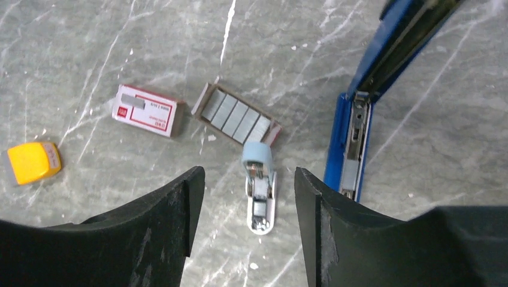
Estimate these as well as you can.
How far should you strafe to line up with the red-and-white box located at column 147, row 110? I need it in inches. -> 4.3 inches left
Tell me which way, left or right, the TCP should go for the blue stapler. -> Right
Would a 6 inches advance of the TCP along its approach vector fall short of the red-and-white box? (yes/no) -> No
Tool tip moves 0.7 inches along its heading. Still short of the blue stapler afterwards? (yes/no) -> Yes
